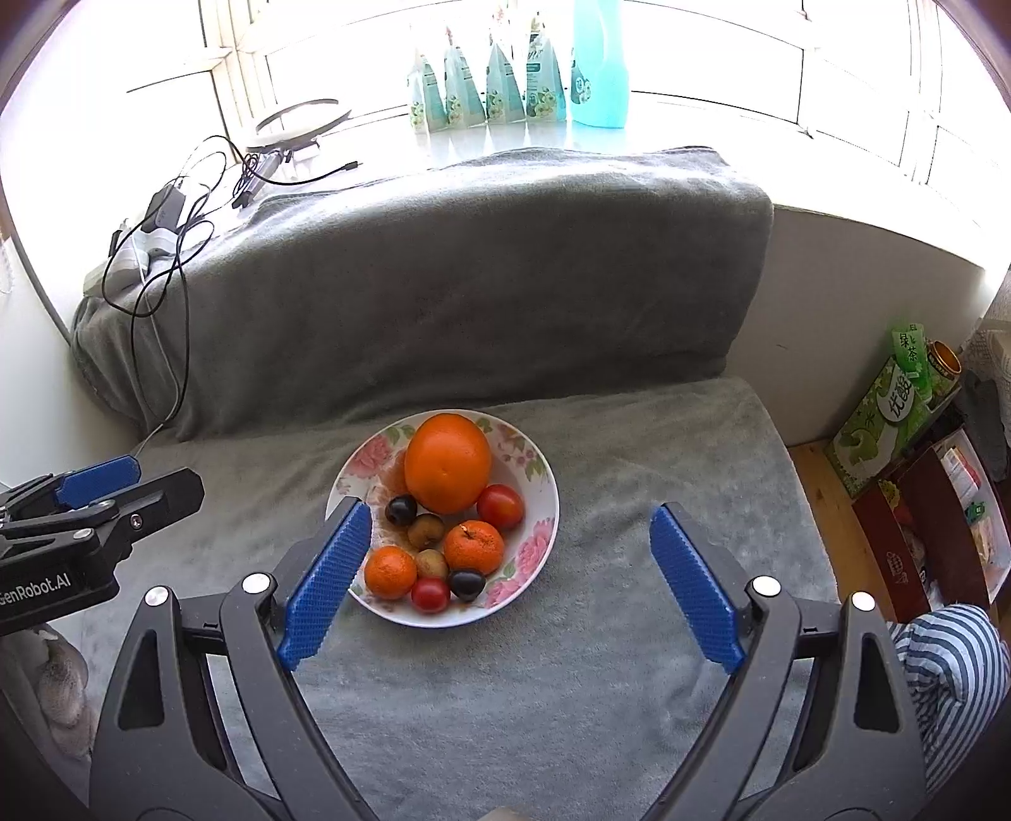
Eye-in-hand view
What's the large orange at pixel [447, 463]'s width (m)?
0.063 m
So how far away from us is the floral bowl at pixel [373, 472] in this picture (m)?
0.311 m
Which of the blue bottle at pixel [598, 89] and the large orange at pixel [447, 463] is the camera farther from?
the blue bottle
